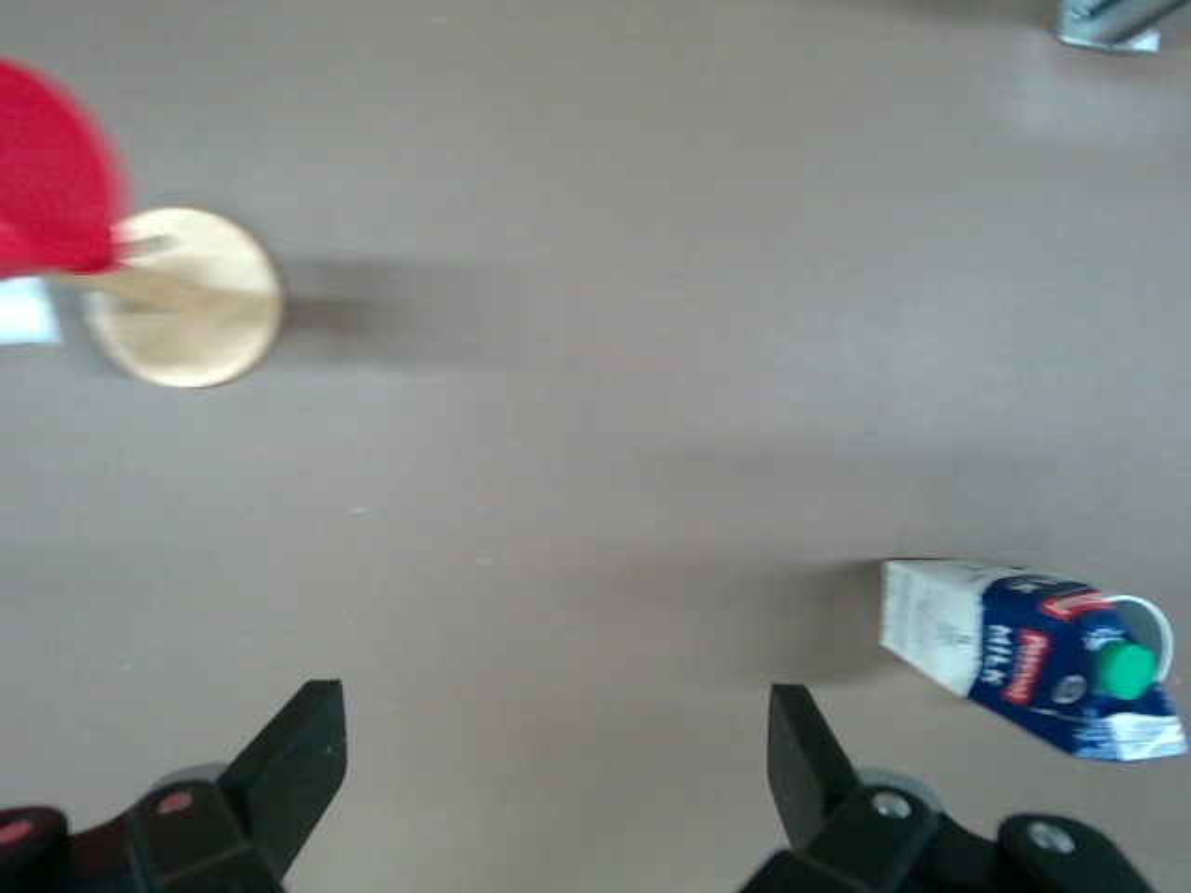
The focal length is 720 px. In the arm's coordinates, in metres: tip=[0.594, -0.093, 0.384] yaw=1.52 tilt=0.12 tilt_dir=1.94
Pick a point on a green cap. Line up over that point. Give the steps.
Green cap: at (1126, 665)
Going straight down, the gripper lands at: (534, 517)
Error right in the picture ≈ 0.321 m
Error up in the picture ≈ -0.069 m
Picture right, in the arm's axes = (cos(yaw), sin(yaw)) = (cos(1.52), sin(1.52)) = (0.051, 0.999)
Picture up, in the arm's axes = (-sin(yaw), cos(yaw)) = (-0.999, 0.051)
Move = error right · picture right + error up · picture up = 0.321 · (0.051, 0.999) + (-0.069) · (-0.999, 0.051) = (0.085, 0.317) m
Goal = tip + move = (0.594, -0.093) + (0.085, 0.317) = (0.679, 0.224) m
Length of the move = √(0.085² + 0.317²) = 0.328 m
Lined up before moving (within 0.02 m)? 0.328 ≥ 0.02, so no
